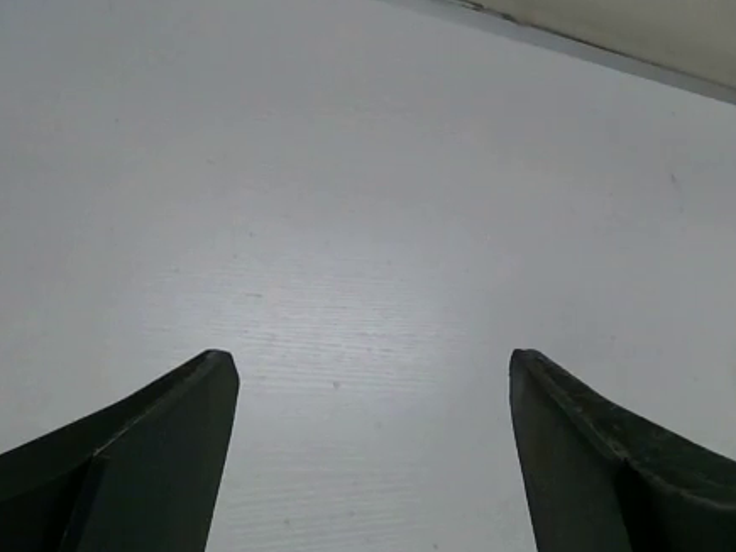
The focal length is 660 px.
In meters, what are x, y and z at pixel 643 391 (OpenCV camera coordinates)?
(0.242, 0.102, 0.569)

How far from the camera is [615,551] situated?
78 millimetres

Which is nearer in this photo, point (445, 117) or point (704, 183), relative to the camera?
point (445, 117)

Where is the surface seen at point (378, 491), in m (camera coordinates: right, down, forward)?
(0.007, 0.145, 0.442)

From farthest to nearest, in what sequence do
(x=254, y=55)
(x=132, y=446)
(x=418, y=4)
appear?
1. (x=418, y=4)
2. (x=254, y=55)
3. (x=132, y=446)

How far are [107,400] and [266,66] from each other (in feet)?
0.883

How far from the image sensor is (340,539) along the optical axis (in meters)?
0.423

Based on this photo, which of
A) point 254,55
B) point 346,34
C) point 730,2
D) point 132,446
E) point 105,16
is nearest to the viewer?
point 132,446

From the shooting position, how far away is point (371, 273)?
1.607 feet

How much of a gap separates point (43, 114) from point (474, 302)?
0.329 meters

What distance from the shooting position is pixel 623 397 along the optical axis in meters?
0.556

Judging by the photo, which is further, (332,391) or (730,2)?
(730,2)

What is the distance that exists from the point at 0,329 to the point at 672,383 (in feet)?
1.739

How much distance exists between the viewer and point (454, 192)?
1.788ft

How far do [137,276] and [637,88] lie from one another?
1.787ft

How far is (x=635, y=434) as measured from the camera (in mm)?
90

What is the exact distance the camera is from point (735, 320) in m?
0.648

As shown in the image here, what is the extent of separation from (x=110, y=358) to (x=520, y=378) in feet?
1.066

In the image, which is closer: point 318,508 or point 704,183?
point 318,508

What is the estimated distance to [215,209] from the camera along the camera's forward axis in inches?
17.93

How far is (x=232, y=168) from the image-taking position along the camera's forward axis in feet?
1.541

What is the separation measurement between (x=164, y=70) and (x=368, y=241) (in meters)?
0.187

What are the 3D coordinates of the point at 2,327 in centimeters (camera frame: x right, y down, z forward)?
(-20.8, 3.0, 38.1)
